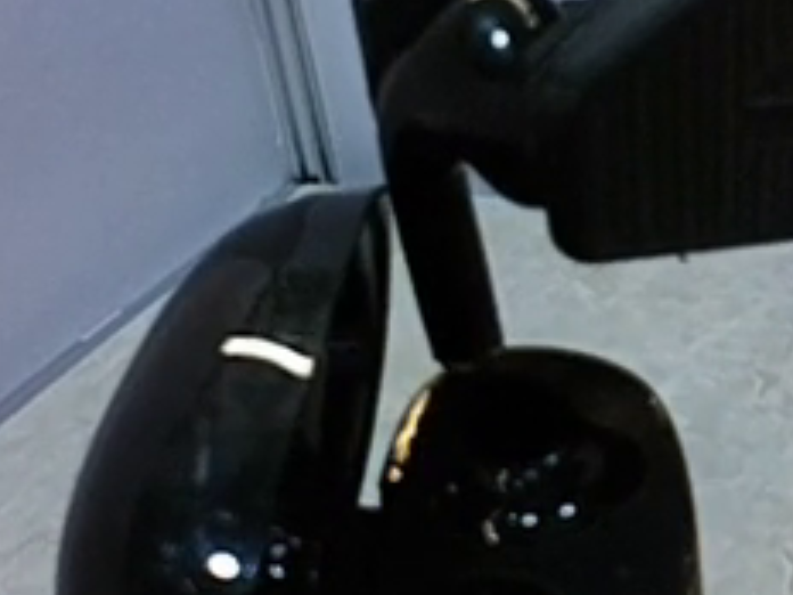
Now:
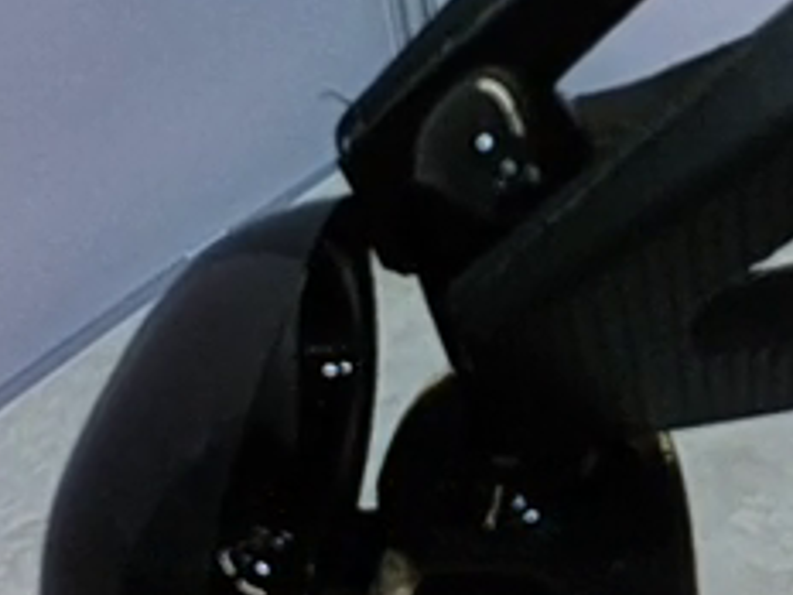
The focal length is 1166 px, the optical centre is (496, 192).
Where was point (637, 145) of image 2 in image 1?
moved
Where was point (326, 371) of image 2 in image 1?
on the gripper
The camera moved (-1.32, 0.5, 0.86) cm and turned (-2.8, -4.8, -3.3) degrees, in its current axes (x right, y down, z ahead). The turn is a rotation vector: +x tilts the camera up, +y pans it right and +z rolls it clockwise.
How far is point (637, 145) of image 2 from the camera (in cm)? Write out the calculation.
Same point in image 1: it moved, so can't triangulate
Estimated depth ≈ 7.8 cm
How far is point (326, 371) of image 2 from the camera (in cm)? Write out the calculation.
Same point in image 1: it moves with the camera, so can't triangulate
Estimated depth ≈ 8.3 cm
